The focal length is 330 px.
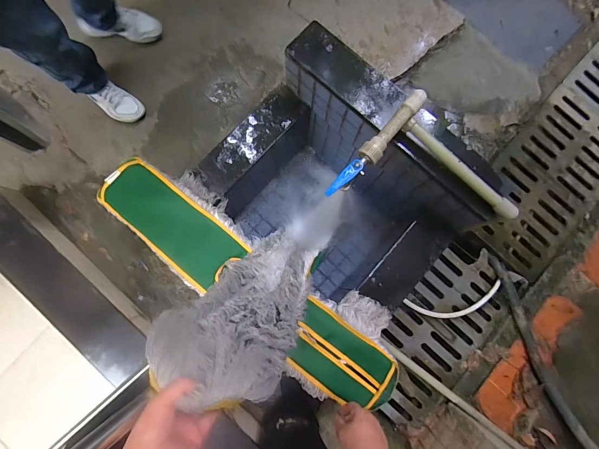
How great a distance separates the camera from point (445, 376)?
1166 mm

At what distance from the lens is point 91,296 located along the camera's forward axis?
3.531 feet

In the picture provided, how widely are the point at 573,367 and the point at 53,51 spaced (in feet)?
6.034

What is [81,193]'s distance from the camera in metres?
1.133

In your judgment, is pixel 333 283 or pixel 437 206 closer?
pixel 437 206

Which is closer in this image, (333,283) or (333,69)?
(333,69)

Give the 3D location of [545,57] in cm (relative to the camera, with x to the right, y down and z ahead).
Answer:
(95.0, -64.6, 129.5)

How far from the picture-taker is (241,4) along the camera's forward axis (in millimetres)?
1251

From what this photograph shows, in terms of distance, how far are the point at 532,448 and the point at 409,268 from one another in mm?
830

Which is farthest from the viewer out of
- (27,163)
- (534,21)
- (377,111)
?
(534,21)

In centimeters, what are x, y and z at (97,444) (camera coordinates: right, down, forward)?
(-22.0, 24.0, 36.4)

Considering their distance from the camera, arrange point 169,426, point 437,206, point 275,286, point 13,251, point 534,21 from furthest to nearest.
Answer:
point 534,21 → point 13,251 → point 437,206 → point 275,286 → point 169,426

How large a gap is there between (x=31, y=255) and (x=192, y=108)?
689 mm

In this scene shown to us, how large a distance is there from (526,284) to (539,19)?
1.011 meters

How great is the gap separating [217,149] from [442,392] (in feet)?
3.533

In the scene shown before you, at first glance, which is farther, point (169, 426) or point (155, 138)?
point (155, 138)

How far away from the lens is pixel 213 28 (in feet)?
4.095

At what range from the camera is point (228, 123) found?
1.184 meters

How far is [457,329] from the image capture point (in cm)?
118.7

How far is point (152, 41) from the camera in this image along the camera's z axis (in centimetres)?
122.4

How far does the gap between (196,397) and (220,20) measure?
130.2cm

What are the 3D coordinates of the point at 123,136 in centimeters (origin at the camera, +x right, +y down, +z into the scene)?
(-61.8, -31.1, 117.7)

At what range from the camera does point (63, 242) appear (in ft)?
3.434
